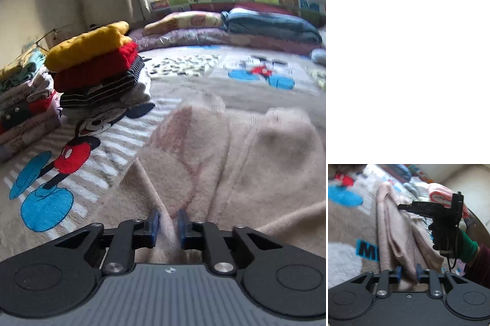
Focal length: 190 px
**Could you estimate how far the beige cartoon-mouse blanket located at (196, 83) is from the camera? (in cm)**
41.5

**How far away does the spot at pixel (320, 195) sit from the point where this was shot? (in cm)**
12.7

**What's the spatial distance between the spot at pixel (237, 161) and the beige cartoon-mouse blanket located at (196, 83)? (in cm)**
29.5

**Give the depth of the spot at pixel (204, 318) relative to the camera. (in cm)**
3.3

